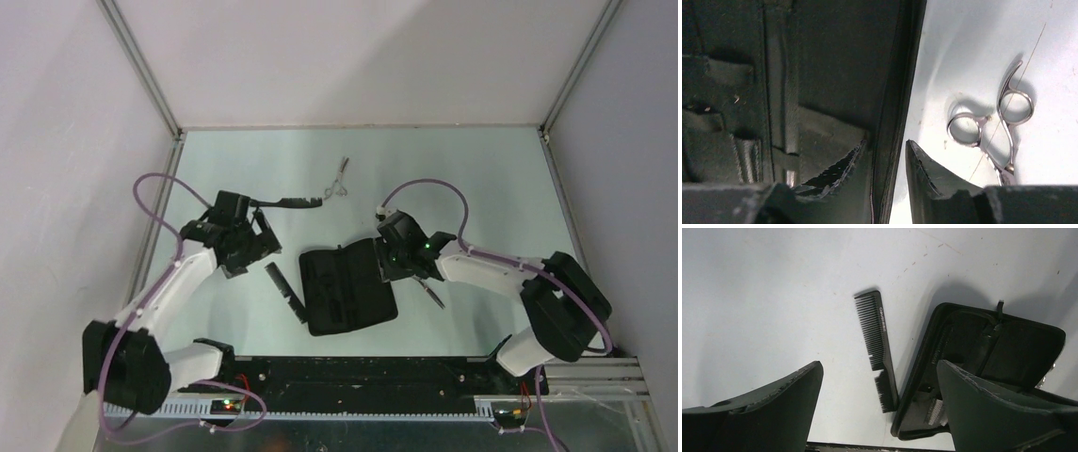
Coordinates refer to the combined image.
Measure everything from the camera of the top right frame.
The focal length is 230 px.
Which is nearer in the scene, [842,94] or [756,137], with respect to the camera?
[842,94]

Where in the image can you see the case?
(819, 70)

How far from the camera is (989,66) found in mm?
152

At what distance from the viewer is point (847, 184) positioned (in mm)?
79

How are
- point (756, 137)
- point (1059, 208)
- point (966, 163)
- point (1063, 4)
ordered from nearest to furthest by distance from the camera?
point (1059, 208) < point (1063, 4) < point (966, 163) < point (756, 137)

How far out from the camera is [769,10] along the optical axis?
0.163 m

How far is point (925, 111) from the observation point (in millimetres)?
172

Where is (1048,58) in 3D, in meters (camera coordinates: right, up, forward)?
(0.107, 0.034, 0.143)

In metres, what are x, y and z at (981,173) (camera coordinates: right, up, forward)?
(0.080, -0.049, 0.177)

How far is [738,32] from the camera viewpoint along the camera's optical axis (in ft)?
0.571

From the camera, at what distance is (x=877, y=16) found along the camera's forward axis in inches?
5.81

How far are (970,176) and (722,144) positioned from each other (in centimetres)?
22.0

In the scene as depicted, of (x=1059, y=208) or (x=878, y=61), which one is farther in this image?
(x=878, y=61)

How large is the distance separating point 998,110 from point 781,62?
6.38 inches

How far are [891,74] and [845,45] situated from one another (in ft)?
0.121

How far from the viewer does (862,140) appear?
0.554 feet

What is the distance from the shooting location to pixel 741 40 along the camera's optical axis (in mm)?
175

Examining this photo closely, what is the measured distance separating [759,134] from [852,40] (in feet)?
0.395
